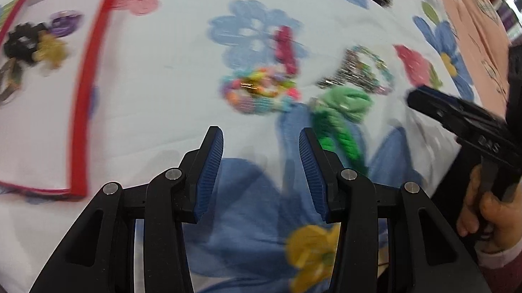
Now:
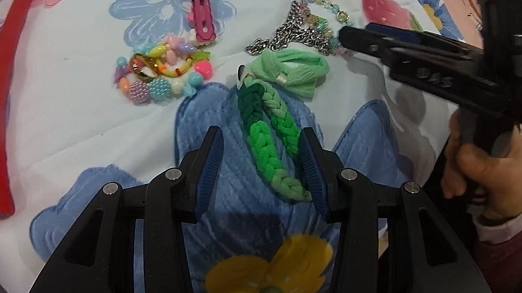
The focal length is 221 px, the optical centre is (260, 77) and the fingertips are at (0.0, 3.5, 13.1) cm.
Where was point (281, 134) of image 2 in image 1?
[342, 144]
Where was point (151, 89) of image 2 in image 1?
[257, 103]
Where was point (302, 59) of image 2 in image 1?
[356, 95]
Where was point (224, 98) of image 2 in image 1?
[309, 116]
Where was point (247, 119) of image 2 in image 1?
[318, 134]
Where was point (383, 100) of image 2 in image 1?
[404, 127]
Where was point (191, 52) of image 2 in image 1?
[282, 81]
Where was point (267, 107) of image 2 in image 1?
[332, 126]
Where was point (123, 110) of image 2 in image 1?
[232, 117]
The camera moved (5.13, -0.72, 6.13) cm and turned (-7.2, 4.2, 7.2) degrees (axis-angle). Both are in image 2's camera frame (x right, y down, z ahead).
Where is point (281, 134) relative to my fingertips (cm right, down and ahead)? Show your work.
Same point in image 1: (342, 144)
Lens distortion: too large to triangulate
Depth ≈ 12.2 cm
Right of the camera ≈ 1.2 cm
Down from the camera ≈ 3.3 cm
Offset = (right, down, depth) − fingertips = (1.2, 3.3, 12.2) − (0.0, 3.5, 13.1) = (1.2, -0.2, -0.9) cm
If I closed now, would that point be between the fingertips? yes
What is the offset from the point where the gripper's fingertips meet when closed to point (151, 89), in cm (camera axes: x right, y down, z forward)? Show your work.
Same point in image 1: (257, 103)
Lens distortion: too large to triangulate
Depth ≈ 12.3 cm
Right of the camera ≈ -6.7 cm
Down from the camera ≈ 0.8 cm
Offset = (right, down, depth) − fingertips = (-6.7, 0.8, 12.3) − (0.0, 3.5, 13.1) = (-6.7, -2.7, -0.8) cm
If I closed now, would that point be between the fingertips? no
